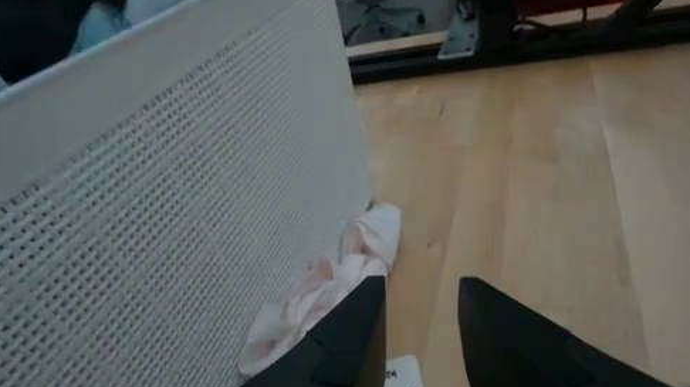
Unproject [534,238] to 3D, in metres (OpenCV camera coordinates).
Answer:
(0.145, 0.035, 0.340)

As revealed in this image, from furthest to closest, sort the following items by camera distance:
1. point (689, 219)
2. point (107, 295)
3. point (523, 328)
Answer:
point (689, 219) → point (107, 295) → point (523, 328)

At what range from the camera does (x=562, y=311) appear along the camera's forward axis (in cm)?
28.1

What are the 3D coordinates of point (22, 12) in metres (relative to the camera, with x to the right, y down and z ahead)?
(-0.147, -0.083, 0.228)

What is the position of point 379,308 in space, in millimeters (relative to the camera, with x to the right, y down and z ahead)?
(7, 22, 85)

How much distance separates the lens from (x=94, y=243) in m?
0.167

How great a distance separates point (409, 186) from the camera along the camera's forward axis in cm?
44.5

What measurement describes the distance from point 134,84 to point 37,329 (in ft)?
0.304

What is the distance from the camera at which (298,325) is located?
0.252 meters

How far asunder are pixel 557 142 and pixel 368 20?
8.798 ft

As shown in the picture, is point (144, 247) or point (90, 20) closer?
point (144, 247)

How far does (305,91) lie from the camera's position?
0.306 m

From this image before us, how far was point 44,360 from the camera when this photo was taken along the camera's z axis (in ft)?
0.495

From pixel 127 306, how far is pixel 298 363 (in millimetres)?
137

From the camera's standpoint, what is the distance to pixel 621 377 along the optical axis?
0.189ft

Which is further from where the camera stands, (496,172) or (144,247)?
(496,172)

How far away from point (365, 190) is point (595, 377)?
0.343m

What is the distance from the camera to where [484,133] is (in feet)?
1.587

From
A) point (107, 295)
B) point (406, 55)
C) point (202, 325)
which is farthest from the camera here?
point (406, 55)

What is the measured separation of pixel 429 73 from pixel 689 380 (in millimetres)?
513

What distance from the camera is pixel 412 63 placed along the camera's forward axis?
2.138 feet

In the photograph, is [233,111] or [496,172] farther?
[496,172]

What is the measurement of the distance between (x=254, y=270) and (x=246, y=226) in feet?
0.082
